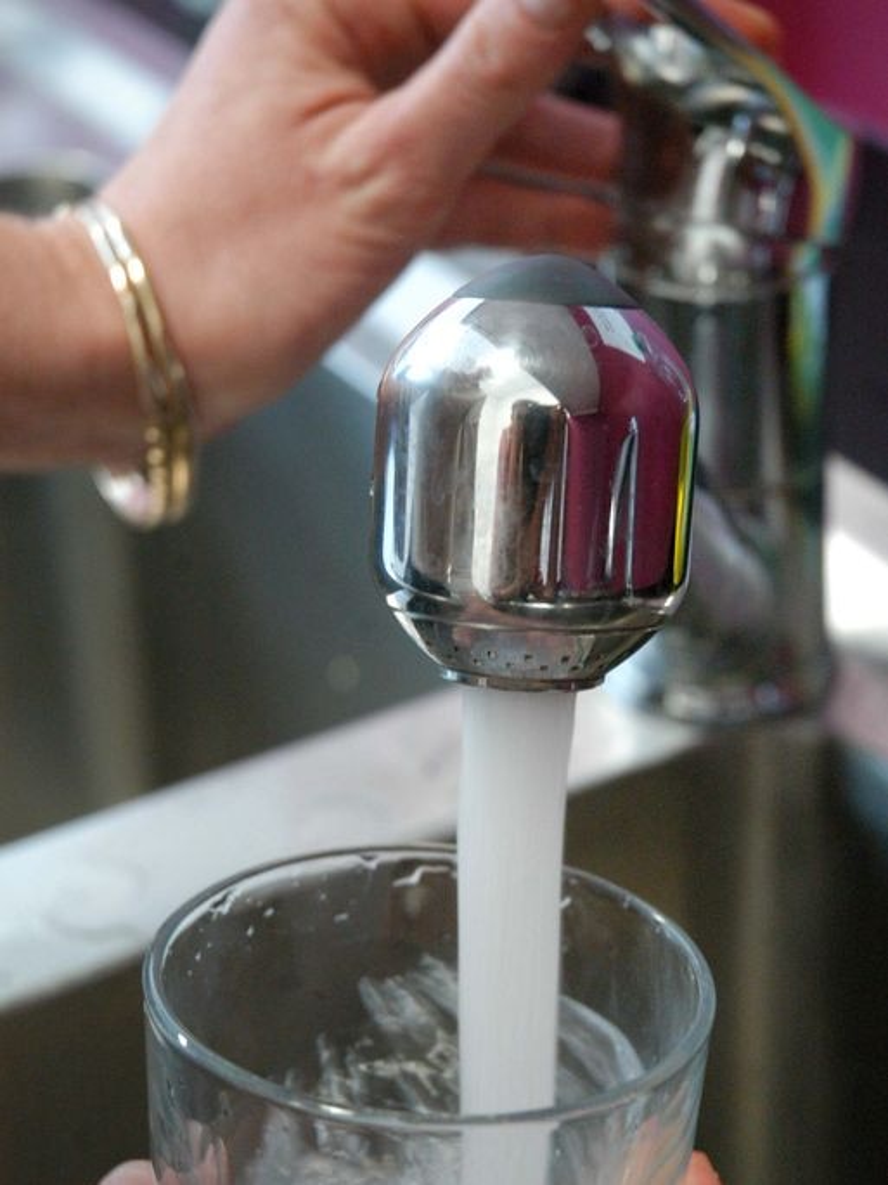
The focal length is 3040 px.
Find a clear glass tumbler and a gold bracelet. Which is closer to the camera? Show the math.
Clear glass tumbler: pixel (379, 1035), depth ≈ 44.6 cm
Gold bracelet: pixel (154, 387), depth ≈ 61.5 cm
Depths: 44.6 < 61.5
Closer: clear glass tumbler
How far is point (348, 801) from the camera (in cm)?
59.9
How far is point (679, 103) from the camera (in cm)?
56.9
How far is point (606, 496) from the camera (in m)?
0.383
